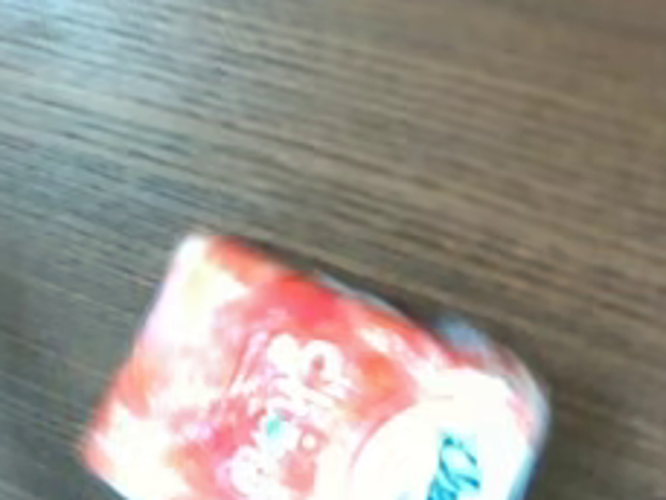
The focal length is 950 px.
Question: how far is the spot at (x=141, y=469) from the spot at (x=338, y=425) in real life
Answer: 4.2 cm.

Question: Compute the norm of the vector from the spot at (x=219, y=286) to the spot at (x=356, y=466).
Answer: 4.1 cm.

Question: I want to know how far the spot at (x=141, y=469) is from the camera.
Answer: 17.9 cm.

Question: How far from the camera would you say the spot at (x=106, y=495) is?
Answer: 21.2 cm.

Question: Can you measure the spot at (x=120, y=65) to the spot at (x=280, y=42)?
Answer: 3.8 cm.

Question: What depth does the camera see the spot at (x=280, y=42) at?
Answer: 20.2 cm.

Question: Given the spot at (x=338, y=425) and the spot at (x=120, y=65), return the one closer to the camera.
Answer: The spot at (x=338, y=425).

